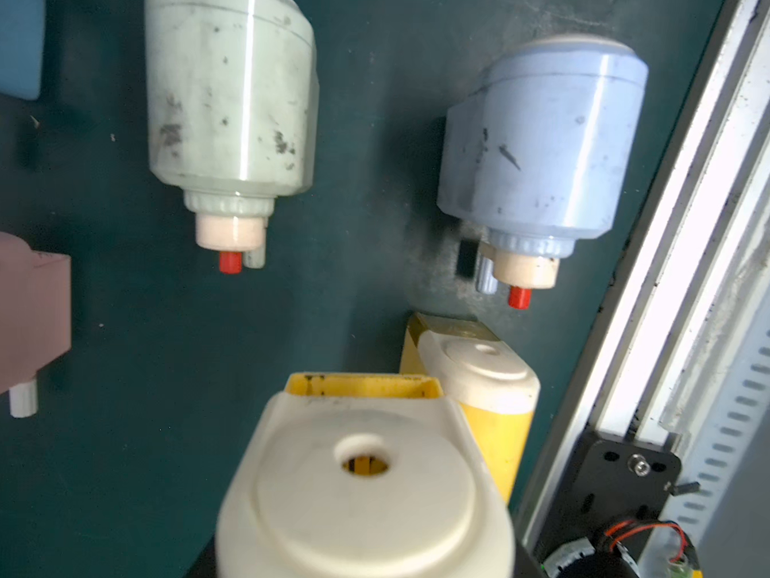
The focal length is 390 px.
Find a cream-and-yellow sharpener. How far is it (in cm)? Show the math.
Location: (362, 496)
Edges: (220, 510), (506, 510)
Size in pixels = 506 - 220 = 286 px
Real size ≈ 4.9 cm
Distance = focal length · real size / size in pixels = 390 · 4.9 / 286 = 6.7 cm
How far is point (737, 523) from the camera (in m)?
0.277
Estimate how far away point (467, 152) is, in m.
0.165
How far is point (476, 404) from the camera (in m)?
0.152
